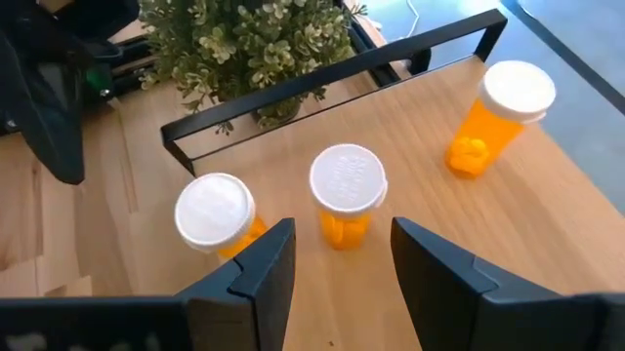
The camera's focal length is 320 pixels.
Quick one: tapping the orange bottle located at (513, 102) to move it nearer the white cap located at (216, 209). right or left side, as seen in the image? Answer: right
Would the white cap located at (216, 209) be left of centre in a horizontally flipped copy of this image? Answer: no
